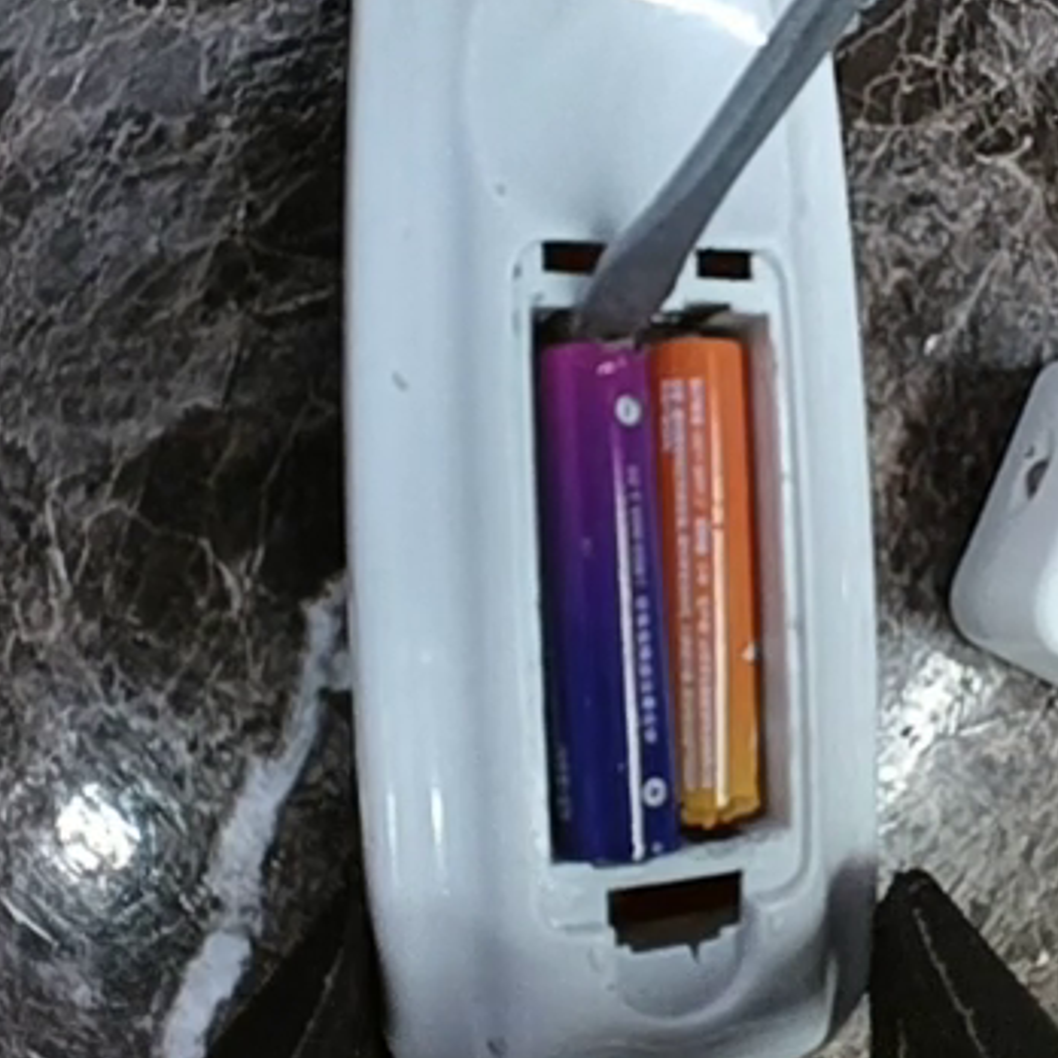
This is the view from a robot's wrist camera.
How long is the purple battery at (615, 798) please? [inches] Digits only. 1.7
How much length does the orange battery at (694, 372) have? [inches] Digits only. 1.7
